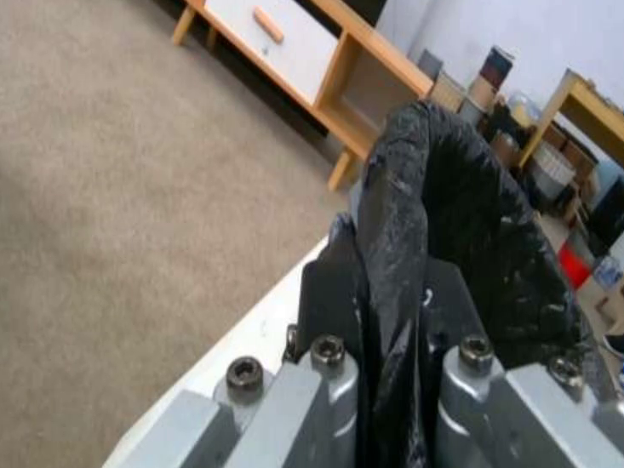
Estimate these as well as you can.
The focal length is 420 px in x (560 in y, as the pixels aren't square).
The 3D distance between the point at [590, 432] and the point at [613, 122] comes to 366 centimeters.
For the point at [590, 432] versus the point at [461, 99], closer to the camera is the point at [590, 432].
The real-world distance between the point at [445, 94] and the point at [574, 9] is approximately 142 centimeters.
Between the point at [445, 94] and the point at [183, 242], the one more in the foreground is the point at [183, 242].
